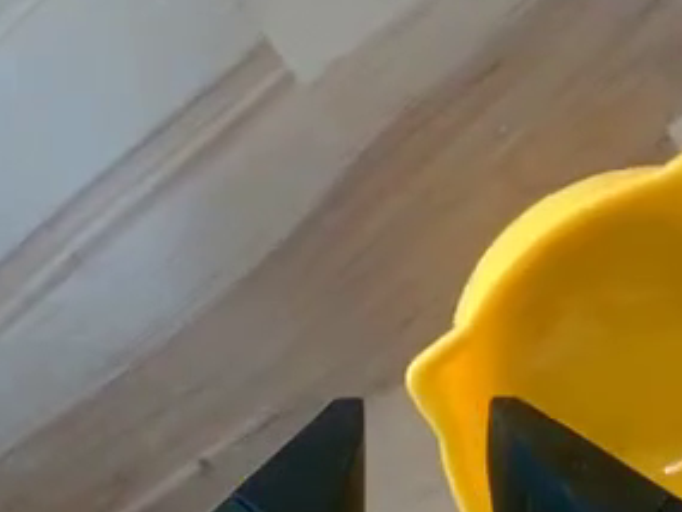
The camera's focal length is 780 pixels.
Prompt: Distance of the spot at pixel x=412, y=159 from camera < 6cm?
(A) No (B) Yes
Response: (A) No

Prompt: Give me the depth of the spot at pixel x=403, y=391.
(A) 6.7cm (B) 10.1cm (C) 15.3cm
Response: (C) 15.3cm

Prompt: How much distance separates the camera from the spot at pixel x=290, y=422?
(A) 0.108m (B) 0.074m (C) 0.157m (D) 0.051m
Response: (C) 0.157m

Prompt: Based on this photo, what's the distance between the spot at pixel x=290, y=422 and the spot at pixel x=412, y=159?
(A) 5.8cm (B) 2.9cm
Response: (A) 5.8cm

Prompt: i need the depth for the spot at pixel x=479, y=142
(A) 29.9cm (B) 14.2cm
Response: (B) 14.2cm

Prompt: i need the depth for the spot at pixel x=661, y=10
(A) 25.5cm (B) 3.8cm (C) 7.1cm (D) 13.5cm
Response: (D) 13.5cm

